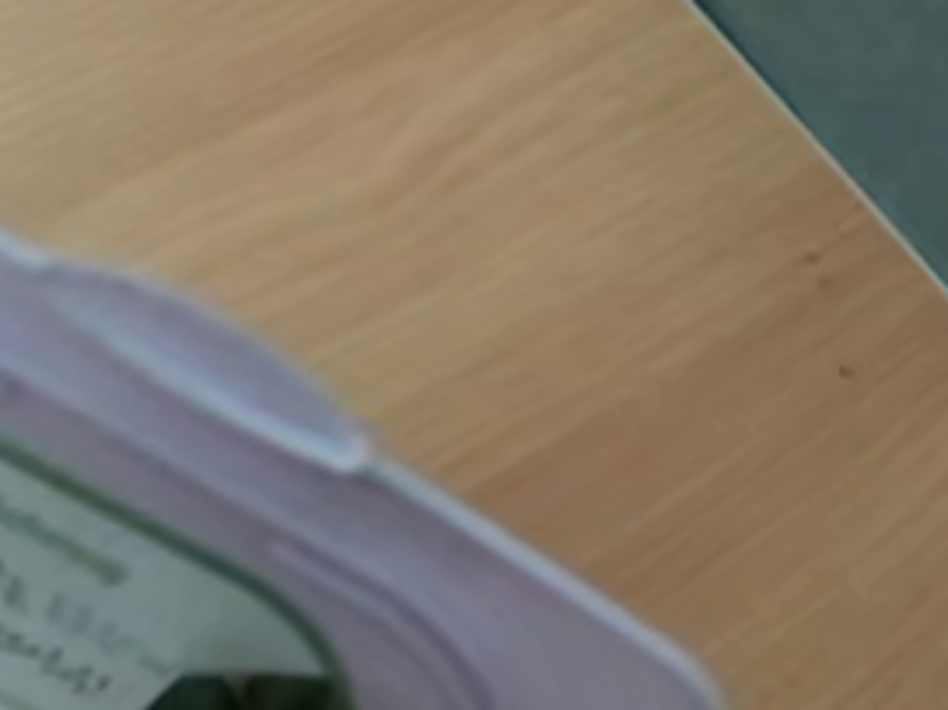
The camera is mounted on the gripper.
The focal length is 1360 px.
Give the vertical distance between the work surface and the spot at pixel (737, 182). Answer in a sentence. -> It's 0.0 cm up.
